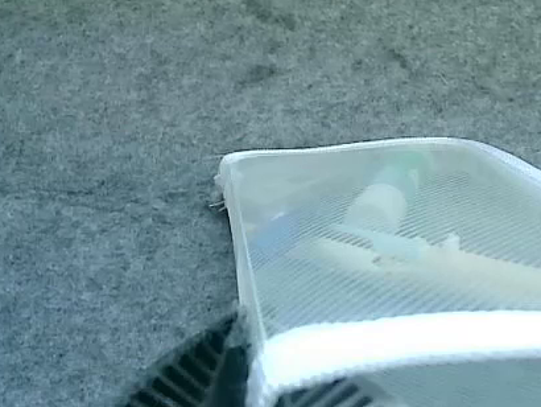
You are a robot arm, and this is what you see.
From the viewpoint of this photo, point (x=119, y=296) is 27.9 cm away.
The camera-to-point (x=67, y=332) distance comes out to 27.3 cm.
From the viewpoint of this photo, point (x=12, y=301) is 28.0 cm away.
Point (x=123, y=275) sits 28.2 cm from the camera.
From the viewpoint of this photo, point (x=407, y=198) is 28.0 cm away.
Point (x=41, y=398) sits 26.3 cm from the camera.
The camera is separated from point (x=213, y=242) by 28.7 cm.
